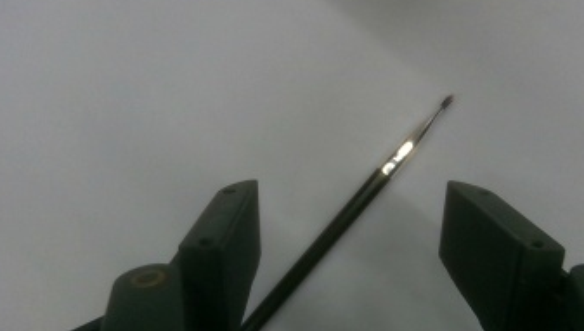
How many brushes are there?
There is one brush.

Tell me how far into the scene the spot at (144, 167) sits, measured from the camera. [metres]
0.144

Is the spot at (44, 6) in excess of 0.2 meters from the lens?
nope

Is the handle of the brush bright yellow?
No, it's black.

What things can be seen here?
A thin paintbrush lies on a plain white or light grey surface, with two dark gripper fingers at the bottom edge.

